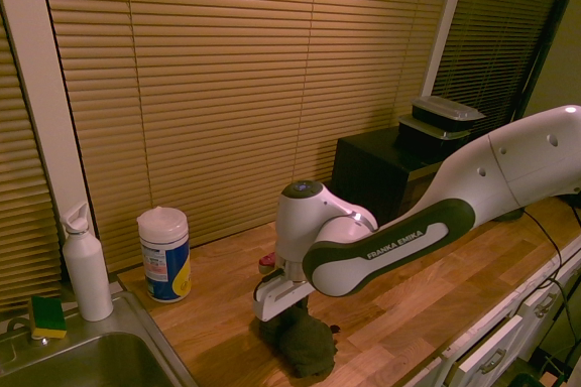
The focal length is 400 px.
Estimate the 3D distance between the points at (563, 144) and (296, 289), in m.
0.478
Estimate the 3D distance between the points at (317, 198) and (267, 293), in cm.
19.9
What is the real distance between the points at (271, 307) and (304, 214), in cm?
20.2
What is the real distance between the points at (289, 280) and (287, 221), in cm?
13.3
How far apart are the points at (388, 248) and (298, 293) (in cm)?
27.8
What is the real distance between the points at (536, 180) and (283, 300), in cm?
45.3
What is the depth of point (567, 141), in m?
0.470
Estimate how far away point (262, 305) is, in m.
0.746
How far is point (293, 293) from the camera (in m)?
0.785
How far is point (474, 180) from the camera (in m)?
0.520
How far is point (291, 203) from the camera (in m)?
0.665
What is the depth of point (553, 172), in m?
0.486
